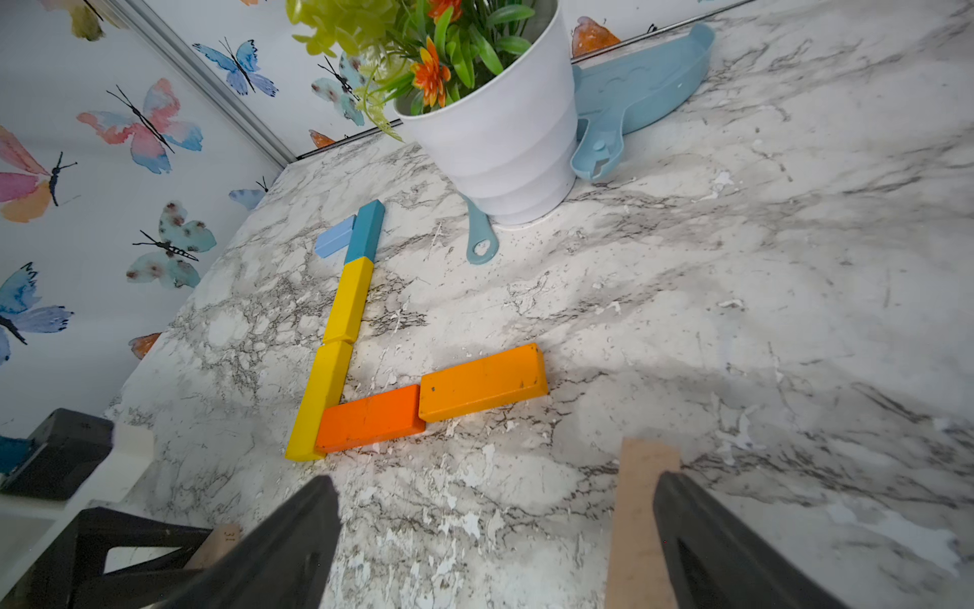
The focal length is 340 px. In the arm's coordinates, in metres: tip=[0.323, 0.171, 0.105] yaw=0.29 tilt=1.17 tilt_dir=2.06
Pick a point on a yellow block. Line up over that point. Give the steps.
Yellow block: at (345, 306)
Where the gripper would land: (577, 536)
Gap right in the image ≈ -0.195 m
Gap up in the image ≈ 0.179 m
Image right, in the arm's axes = (cos(yaw), sin(yaw)) = (cos(0.29), sin(0.29)) = (0.958, 0.286)
Image up, in the arm's axes = (-sin(yaw), cos(yaw)) = (-0.286, 0.958)
Move = gap right × image right + gap up × image up = -0.195 × (0.958, 0.286) + 0.179 × (-0.286, 0.958) = (-0.238, 0.116) m
New position = tip + move = (0.323, 0.171) + (-0.238, 0.116) = (0.085, 0.287) m
Distance to move = √((-0.238)² + 0.116²) = 0.265 m
Lined up already (within 0.02 m)? 0.265 ≥ 0.02, so no
